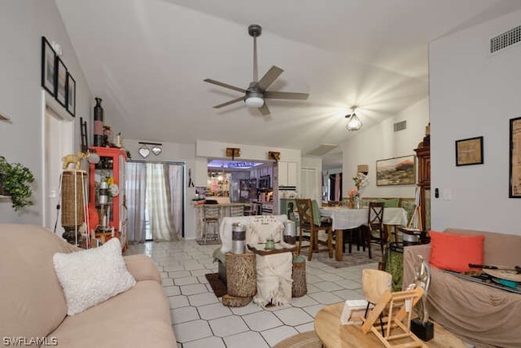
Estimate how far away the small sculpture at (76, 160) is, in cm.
244.9
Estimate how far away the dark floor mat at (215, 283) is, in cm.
321.4
